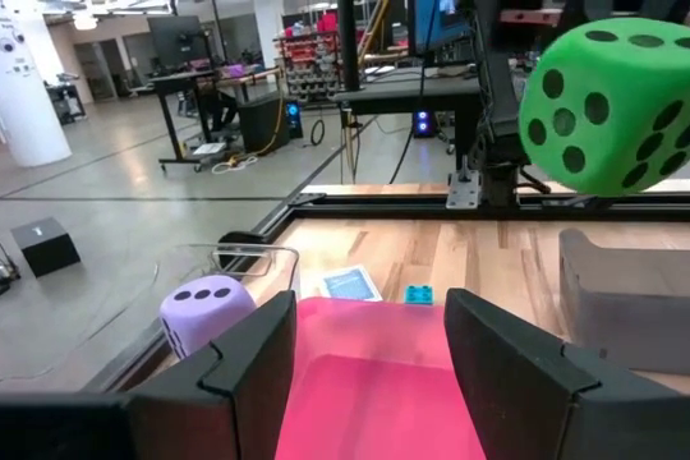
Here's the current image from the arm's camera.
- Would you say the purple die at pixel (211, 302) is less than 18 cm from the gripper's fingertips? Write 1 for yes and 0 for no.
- 0
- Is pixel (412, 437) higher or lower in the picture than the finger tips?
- Lower
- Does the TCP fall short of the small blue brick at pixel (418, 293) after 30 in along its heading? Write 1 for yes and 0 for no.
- 0
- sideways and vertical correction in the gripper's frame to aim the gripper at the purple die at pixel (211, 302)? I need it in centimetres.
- Left: 13.3 cm, then down: 14.6 cm
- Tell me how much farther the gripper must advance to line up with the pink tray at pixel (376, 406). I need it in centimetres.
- Roughly 19.8 cm
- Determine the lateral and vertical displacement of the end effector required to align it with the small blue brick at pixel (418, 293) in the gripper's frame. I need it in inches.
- Right: 3.4 in, then down: 6.9 in
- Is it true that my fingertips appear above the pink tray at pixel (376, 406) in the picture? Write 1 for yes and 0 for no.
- 1
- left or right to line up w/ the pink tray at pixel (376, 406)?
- Right
